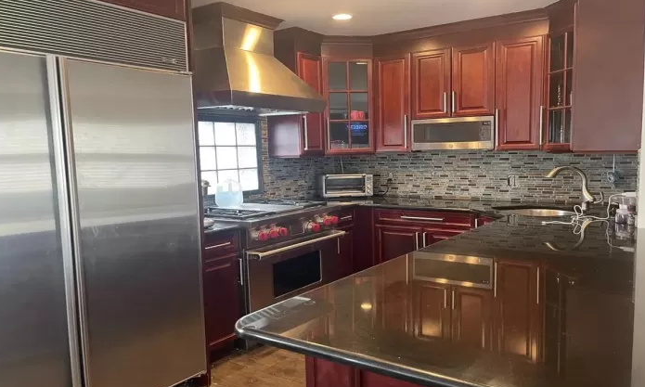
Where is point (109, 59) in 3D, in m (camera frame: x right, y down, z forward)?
(-0.92, -0.58, 2.11)

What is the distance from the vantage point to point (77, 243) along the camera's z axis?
6.53 ft

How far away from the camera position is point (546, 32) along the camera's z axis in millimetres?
3438

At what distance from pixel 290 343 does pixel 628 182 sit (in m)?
3.28

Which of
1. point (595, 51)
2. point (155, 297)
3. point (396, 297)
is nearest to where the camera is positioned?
point (396, 297)

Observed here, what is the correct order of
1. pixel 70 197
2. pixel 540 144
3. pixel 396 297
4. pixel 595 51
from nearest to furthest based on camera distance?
pixel 396 297
pixel 70 197
pixel 595 51
pixel 540 144

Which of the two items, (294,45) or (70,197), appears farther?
(294,45)

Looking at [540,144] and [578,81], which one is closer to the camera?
[578,81]

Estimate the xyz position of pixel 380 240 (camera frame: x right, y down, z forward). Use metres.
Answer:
(0.48, 0.39, 3.98)

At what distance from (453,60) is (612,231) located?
1.94m

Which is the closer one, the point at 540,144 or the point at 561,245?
the point at 561,245

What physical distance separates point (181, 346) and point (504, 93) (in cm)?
283

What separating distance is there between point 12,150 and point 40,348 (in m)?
0.79

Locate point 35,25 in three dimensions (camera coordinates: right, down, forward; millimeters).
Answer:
(-1101, -645, 1860)

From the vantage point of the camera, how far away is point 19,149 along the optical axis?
180cm

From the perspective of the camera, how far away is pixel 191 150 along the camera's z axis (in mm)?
2436

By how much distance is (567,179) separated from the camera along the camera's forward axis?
3.71m

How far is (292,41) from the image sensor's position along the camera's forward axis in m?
3.81

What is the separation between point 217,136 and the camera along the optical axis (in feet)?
12.1

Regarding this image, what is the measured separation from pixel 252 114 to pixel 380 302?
9.05 feet

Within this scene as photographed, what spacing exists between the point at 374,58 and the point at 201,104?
1783 mm

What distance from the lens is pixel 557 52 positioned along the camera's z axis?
3.35m

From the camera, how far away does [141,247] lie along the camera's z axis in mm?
2246
